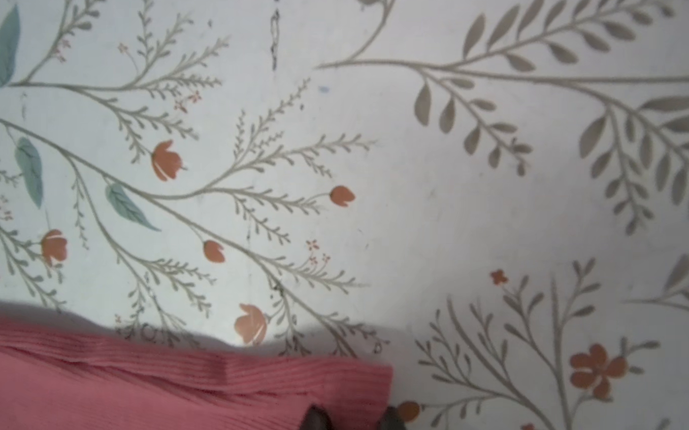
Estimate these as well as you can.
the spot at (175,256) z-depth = 11.1 centimetres
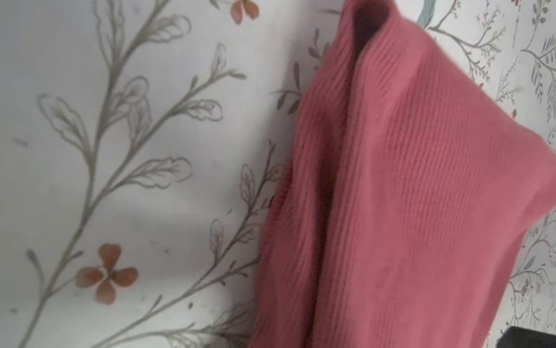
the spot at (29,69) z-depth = 7.3 centimetres
